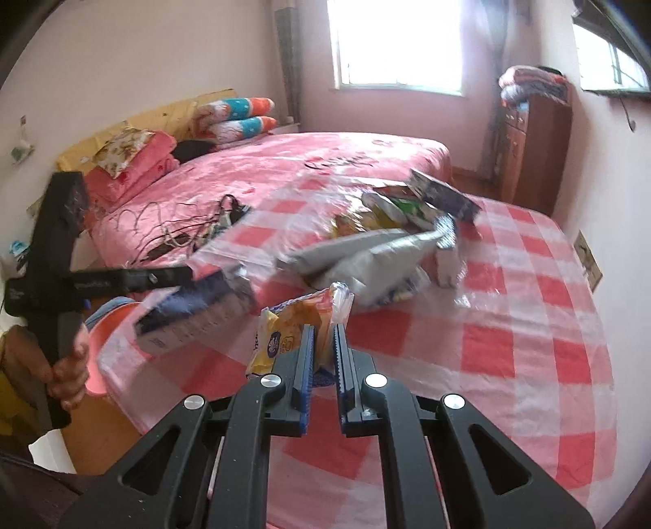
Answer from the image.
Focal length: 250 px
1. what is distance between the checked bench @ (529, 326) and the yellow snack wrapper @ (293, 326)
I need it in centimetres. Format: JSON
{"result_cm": 25}
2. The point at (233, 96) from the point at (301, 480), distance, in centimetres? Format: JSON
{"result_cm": 297}
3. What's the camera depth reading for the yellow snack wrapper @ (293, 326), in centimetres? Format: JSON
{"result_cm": 13}
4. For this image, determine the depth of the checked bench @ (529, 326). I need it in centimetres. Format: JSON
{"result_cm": 20}
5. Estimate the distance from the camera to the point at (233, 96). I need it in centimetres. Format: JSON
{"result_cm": 208}
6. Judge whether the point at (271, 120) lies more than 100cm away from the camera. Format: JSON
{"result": true}
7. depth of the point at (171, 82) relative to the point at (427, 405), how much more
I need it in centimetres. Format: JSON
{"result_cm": 140}
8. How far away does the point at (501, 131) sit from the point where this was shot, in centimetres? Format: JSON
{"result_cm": 163}
